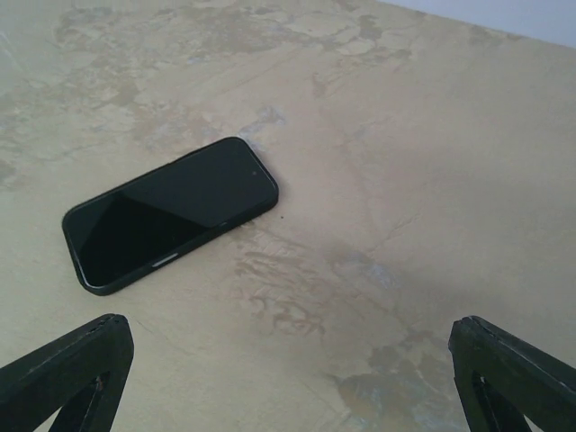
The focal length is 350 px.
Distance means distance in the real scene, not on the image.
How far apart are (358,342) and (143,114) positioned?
0.878ft

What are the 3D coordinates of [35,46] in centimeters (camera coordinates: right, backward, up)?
(-26.8, -37.0, 17.8)

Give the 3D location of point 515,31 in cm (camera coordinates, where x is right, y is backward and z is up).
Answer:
(25.8, -39.5, 20.7)

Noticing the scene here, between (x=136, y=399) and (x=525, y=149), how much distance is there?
0.359m

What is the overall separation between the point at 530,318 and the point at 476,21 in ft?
1.118

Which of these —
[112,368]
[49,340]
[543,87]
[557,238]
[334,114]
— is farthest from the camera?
[543,87]

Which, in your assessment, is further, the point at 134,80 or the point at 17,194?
the point at 134,80

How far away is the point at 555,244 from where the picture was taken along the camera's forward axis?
26.3 cm

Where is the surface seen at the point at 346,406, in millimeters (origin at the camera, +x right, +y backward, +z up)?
(35, -207, -114)

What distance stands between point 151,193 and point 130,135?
0.258ft

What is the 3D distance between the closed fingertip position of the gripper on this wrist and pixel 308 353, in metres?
0.138

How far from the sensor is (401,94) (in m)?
0.342

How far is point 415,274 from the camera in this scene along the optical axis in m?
0.250

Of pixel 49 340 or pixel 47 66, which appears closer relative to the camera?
pixel 49 340

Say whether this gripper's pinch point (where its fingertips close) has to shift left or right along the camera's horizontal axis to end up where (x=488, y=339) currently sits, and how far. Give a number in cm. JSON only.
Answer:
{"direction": "right", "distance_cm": 4.4}

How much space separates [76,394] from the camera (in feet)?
0.252

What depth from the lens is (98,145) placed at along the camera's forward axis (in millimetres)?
304

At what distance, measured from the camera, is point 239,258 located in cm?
25.4

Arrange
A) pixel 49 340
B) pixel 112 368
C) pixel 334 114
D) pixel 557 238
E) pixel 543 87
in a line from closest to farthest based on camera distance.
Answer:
1. pixel 112 368
2. pixel 49 340
3. pixel 557 238
4. pixel 334 114
5. pixel 543 87

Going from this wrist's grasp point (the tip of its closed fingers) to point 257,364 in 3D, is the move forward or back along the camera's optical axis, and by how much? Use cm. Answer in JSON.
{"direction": "forward", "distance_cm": 12.3}

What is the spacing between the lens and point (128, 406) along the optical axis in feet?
0.674

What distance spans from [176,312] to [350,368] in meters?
0.118

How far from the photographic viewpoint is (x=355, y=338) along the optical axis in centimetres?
22.7

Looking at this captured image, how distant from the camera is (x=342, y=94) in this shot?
34.0 centimetres

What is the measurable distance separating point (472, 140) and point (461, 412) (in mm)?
221

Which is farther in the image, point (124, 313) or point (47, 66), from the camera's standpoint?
point (47, 66)

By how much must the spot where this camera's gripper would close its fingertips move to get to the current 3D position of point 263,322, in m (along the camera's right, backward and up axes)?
(-0.017, -0.136, -0.038)
